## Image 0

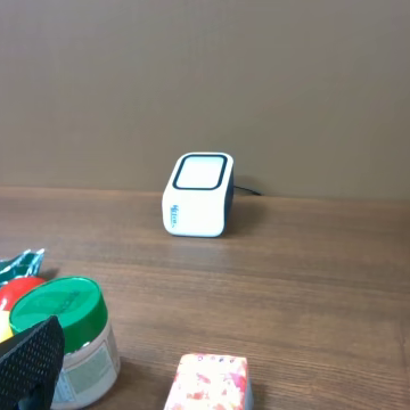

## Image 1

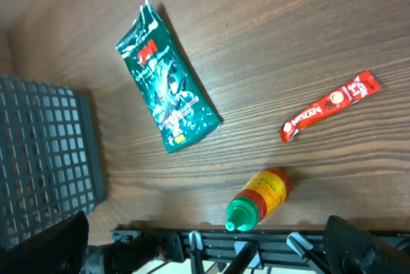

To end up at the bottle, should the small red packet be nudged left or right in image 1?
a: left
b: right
a
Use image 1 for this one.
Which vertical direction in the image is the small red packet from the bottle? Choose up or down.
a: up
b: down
a
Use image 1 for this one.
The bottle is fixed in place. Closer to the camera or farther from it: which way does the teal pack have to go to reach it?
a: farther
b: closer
b
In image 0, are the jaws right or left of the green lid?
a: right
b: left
a
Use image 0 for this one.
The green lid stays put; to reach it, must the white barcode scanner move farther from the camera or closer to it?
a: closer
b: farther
a
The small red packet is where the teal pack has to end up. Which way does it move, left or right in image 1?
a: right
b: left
a
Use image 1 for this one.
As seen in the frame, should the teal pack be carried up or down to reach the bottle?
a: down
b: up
a
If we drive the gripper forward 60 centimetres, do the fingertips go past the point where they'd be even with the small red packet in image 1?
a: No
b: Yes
b
